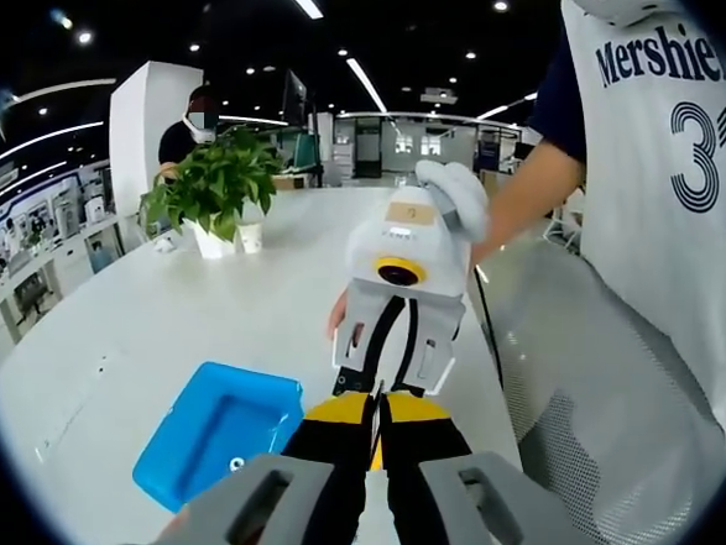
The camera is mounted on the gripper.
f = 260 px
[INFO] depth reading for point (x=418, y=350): 166 millimeters
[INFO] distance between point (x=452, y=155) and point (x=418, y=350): 5824 millimeters
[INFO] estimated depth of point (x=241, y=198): 573 millimeters
